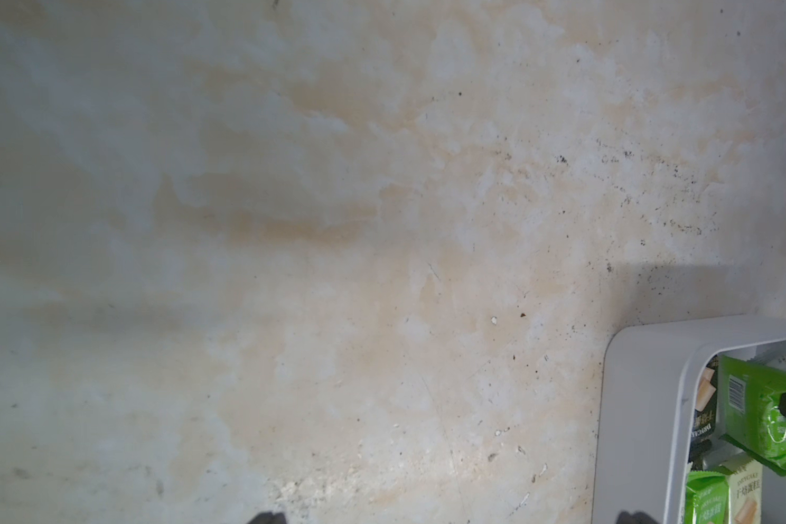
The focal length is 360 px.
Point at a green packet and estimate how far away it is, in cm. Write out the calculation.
Position in the image: (751, 383)
Edge pixels: (750, 455), (760, 364)
Apparent size = √((760 − 750)² + (455 − 364)²) = 92 px
Real size ≈ 6.6 cm
Distance = focal length × real size / apparent size = 360 × 6.6 / 92 = 25.8 cm
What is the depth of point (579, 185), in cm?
21.0
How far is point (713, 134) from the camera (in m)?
0.25
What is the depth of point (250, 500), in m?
0.16
